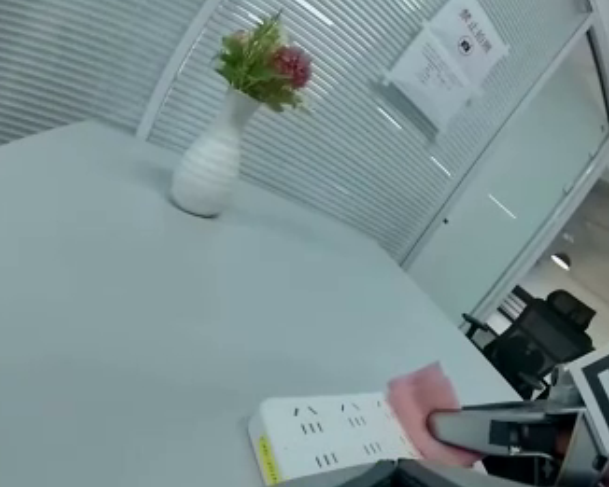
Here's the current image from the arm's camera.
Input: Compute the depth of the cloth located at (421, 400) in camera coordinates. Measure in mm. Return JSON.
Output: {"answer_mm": 204}
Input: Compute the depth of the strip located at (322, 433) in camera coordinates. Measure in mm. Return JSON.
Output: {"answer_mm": 163}
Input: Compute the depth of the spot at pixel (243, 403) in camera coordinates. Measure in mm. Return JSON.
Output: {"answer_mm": 200}
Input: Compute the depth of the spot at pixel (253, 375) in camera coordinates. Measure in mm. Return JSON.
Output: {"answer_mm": 231}
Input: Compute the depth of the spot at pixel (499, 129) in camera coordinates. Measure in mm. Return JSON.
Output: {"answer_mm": 1096}
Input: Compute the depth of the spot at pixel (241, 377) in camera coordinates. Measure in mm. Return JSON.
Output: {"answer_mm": 225}
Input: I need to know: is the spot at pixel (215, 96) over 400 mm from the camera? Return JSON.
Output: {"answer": true}
